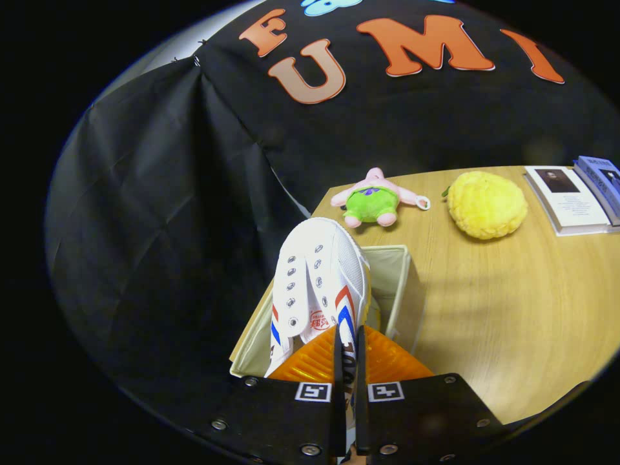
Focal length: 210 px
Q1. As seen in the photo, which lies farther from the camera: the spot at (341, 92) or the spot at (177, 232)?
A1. The spot at (177, 232).

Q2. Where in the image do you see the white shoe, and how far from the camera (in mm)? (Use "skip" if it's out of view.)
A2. (318, 284), 150 millimeters

